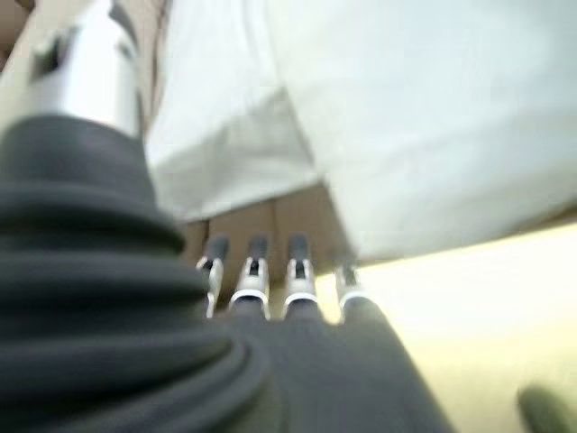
For this image, is pixel column 205, row 93 less than 300 millimetres away from the camera? Format: JSON
Answer: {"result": false}
Is pixel column 521, row 258 at less than 630 millimetres from the camera? Format: JSON
Answer: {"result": true}
Compute the depth of pixel column 176, row 132 in camera coordinates. Measure in millimeters. Format: JSON
Answer: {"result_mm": 513}
